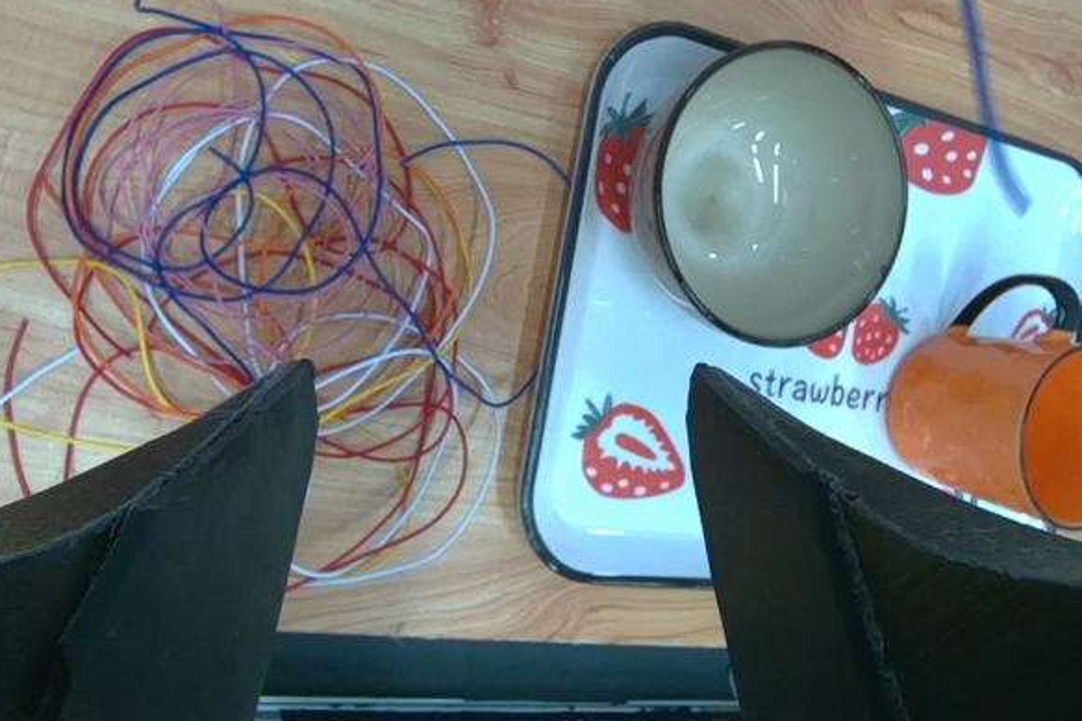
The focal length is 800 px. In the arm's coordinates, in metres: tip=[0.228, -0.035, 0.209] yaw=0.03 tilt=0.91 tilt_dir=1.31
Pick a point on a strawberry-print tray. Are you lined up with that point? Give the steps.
Strawberry-print tray: at (606, 484)
Going straight down, the gripper lands at: (339, 315)
Offset right in the image ≈ 0.129 m
Offset up in the image ≈ -0.085 m
Image right, in the arm's axes = (cos(yaw), sin(yaw)) = (cos(0.03), sin(0.03)) = (1.000, 0.030)
Image up, in the arm's axes = (-sin(yaw), cos(yaw)) = (-0.030, 1.000)
Move = offset right × image right + offset up × image up = 0.129 × (1.000, 0.030) + (-0.085) × (-0.030, 1.000) = (0.132, -0.081) m
Target = tip + move = (0.228, -0.035) + (0.132, -0.081) = (0.360, -0.116) m
Length of the move = √(0.132² + (-0.081)²) = 0.155 m
Lined up (within 0.02 m)? 0.155 ≥ 0.02, so no
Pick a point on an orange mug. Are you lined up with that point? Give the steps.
Orange mug: at (1018, 416)
Going straight down, the gripper lands at: (339, 315)
Offset right in the image ≈ 0.300 m
Offset up in the image ≈ -0.046 m
Image right, in the arm's axes = (cos(yaw), sin(yaw)) = (cos(0.03), sin(0.03)) = (1.000, 0.030)
Image up, in the arm's axes = (-sin(yaw), cos(yaw)) = (-0.030, 1.000)
Move = offset right × image right + offset up × image up = 0.300 × (1.000, 0.030) + (-0.046) × (-0.030, 1.000) = (0.301, -0.037) m
Target = tip + move = (0.228, -0.035) + (0.301, -0.037) = (0.529, -0.072) m
Length of the move = √(0.301² + (-0.037)²) = 0.303 m
Lined up (within 0.02 m)? 0.303 ≥ 0.02, so no
